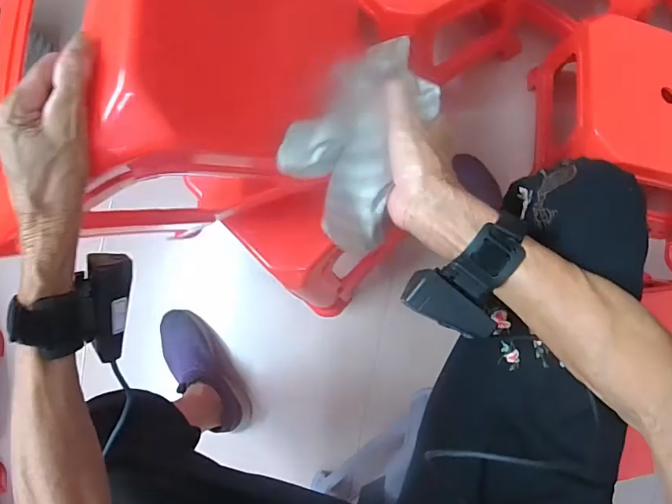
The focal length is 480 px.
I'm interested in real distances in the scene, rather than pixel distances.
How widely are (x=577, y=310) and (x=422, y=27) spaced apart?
20.49 inches

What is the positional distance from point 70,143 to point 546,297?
1.034 ft

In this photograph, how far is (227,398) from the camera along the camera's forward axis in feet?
2.601

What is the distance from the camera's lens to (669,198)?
2.242 feet

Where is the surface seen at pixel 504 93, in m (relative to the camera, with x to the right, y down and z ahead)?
(0.325, -0.325, 0.882)

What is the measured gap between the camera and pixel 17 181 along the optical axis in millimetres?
226

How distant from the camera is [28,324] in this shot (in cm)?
22.8

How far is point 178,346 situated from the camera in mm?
842

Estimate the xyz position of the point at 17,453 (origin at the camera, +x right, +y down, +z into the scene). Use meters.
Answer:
(-0.197, 0.112, 0.224)

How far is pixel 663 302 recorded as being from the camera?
50.6cm

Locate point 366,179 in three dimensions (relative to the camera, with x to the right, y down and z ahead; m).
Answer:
(0.023, -0.056, 0.370)

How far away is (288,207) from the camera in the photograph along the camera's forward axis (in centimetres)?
55.4

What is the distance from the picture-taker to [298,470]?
2.635ft

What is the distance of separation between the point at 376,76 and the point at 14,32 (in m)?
0.317

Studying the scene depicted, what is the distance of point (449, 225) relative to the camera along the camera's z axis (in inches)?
13.21
